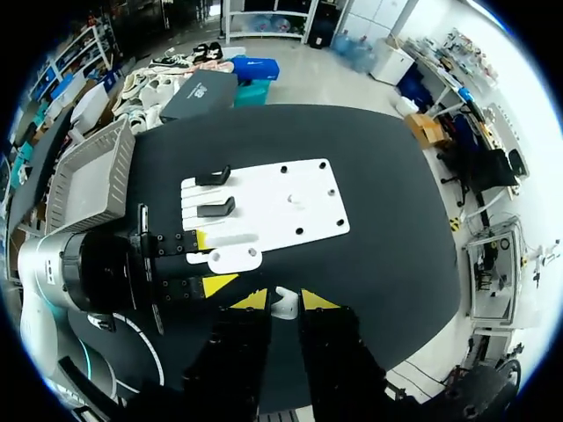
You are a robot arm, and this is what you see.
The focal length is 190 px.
Query: what is distance of the spot at pixel (x=224, y=114) to the camera
Result: About 15 inches.
Query: Range to the spot at pixel (x=384, y=141)?
Result: About 17 inches.
Query: checking depth order, the spot at pixel (x=356, y=167) or the spot at pixel (x=165, y=357) nearer the camera?
Result: The spot at pixel (x=165, y=357).
Query: If I'm looking through this camera, how far away is the spot at pixel (x=290, y=131)?
Result: About 15 inches.
Query: Camera distance of the spot at pixel (x=334, y=90)?
Result: About 62 inches.
